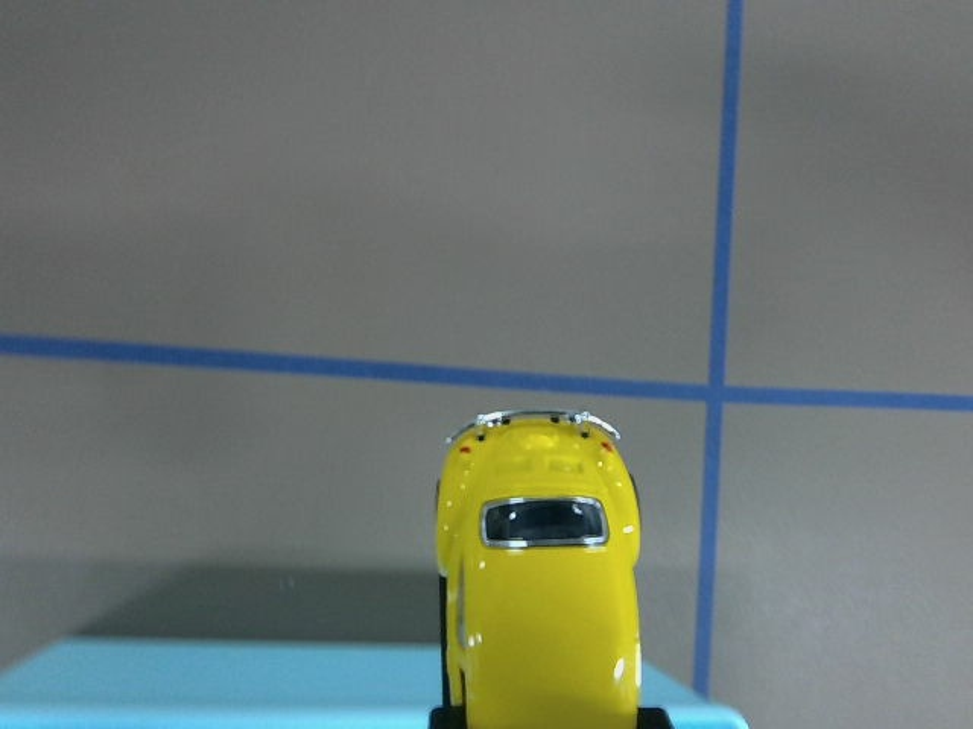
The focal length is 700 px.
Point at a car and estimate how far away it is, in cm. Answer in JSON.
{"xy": [528, 669], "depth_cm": 14.2}
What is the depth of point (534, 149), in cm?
38.9
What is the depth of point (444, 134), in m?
0.380
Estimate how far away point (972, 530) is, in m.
0.434
